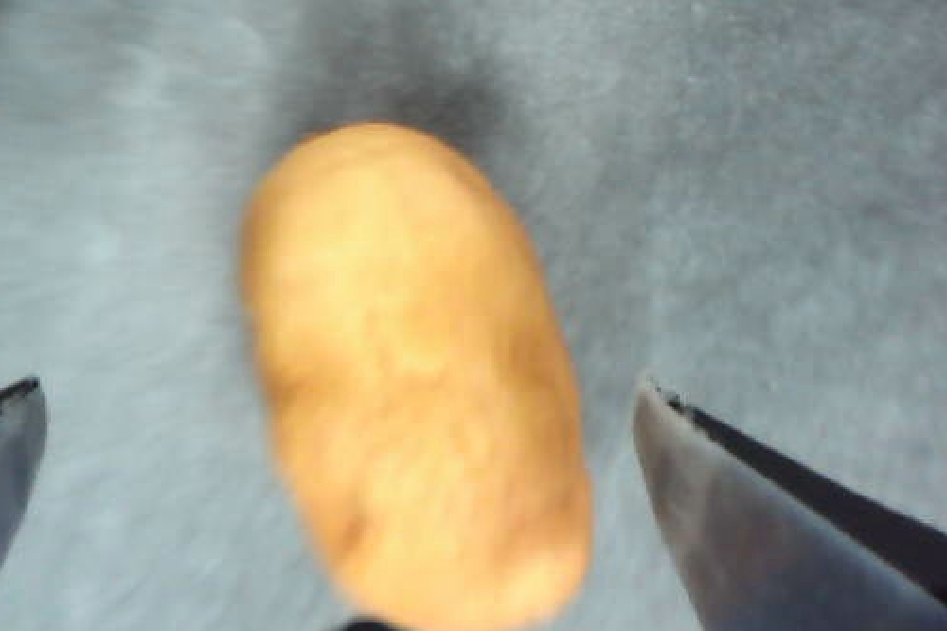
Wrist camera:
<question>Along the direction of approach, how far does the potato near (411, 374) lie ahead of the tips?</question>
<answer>0.6 inches.</answer>
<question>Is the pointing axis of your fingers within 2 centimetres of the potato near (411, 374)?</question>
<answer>Yes.</answer>
